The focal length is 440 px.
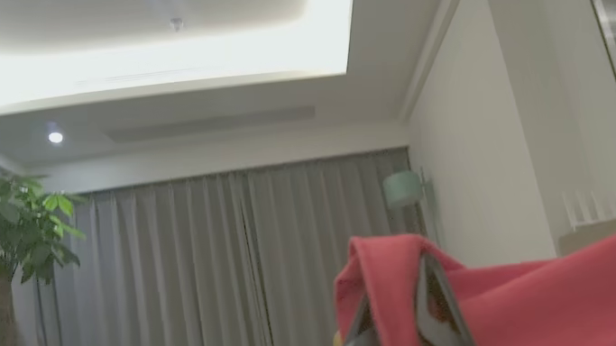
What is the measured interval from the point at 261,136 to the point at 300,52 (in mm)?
1024

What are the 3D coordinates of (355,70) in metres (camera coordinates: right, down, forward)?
(0.343, -0.705, 3.169)

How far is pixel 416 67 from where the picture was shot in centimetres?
314.9

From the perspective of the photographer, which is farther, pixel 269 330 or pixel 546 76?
pixel 269 330

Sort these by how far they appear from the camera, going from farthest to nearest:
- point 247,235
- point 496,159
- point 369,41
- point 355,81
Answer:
point 247,235 → point 355,81 → point 369,41 → point 496,159

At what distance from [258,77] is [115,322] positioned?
209.4cm

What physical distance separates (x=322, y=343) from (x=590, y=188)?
2339 millimetres

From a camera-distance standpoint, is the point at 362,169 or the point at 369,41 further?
the point at 362,169

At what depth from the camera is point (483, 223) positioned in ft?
7.807

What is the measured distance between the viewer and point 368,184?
3759 mm

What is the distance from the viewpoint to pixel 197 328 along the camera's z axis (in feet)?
11.312

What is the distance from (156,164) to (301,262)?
1.388 meters

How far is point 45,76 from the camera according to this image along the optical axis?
308.5 cm

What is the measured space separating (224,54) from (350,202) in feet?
4.781

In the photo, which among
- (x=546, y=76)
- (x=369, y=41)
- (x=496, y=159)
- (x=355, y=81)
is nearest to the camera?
(x=546, y=76)

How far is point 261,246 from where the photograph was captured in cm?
361.9

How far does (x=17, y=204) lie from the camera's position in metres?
2.896

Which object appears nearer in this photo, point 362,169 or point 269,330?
point 269,330

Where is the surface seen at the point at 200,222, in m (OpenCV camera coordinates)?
(-0.823, 0.399, 3.712)

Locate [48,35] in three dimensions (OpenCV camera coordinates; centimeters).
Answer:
(-136.3, -72.2, 277.3)

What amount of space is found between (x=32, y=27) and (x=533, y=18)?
8.379ft

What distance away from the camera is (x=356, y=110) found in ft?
12.215

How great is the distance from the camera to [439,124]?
9.658 ft
